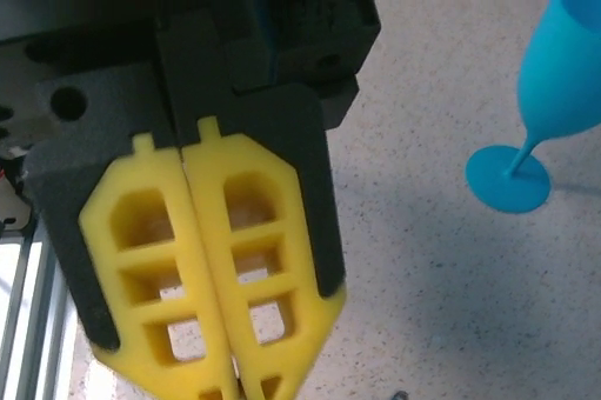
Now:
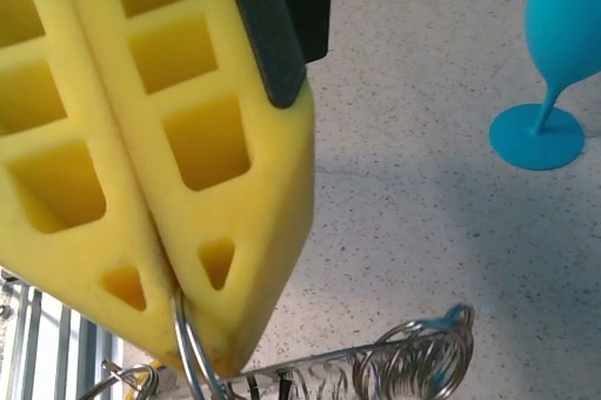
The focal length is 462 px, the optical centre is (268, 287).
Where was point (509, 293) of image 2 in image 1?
[460, 326]
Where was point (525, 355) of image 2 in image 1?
[465, 388]
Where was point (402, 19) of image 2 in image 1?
[402, 35]
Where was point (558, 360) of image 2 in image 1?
[493, 396]
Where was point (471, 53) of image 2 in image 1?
[461, 84]
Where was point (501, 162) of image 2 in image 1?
[472, 198]
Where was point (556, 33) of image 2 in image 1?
[546, 93]
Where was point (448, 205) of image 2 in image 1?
[418, 231]
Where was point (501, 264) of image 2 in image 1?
[457, 297]
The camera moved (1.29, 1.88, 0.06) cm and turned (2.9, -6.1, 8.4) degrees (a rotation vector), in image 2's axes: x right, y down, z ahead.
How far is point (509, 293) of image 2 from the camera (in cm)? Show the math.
Same point in image 1: (460, 326)
Lens distortion: small
Corrected for the turn = (460, 326) rotated by (-2.9, 6.1, -8.4) degrees = (527, 318)
Parallax in y = 318 - 293 = 25 px
Pixels from centre = 318 - 287 = 31 px
Depth = (focal length × move down - pixels from centre × move ahead) / parallax = (462 × 1.88 - 31 × 0.06) / 25 = (868.56 - 1.86) / 25 = 866.7 / 25 = 34.7 cm
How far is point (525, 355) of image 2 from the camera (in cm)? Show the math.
Same point in image 1: (465, 388)
Lens distortion: small
Corrected for the turn = (465, 388) rotated by (-2.9, 6.1, -8.4) degrees = (544, 383)
Parallax in y = 383 - 355 = 28 px
Pixels from centre = 383 - 287 = 96 px
Depth = (focal length × move down - pixels from centre × move ahead) / parallax = (462 × 1.88 - 96 × 0.06) / 28 = (868.56 - 5.76) / 28 = 862.8 / 28 = 30.8 cm
